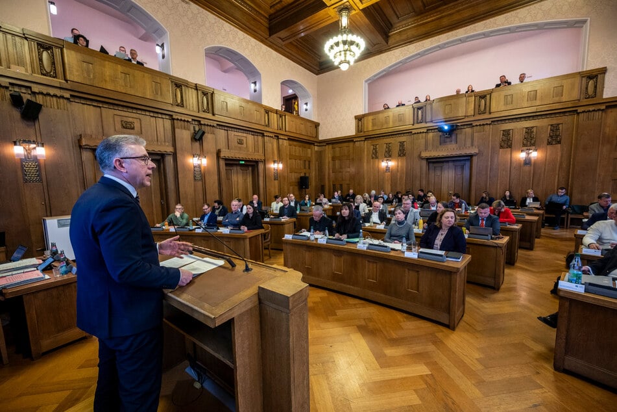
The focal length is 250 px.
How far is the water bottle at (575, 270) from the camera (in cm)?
224.2
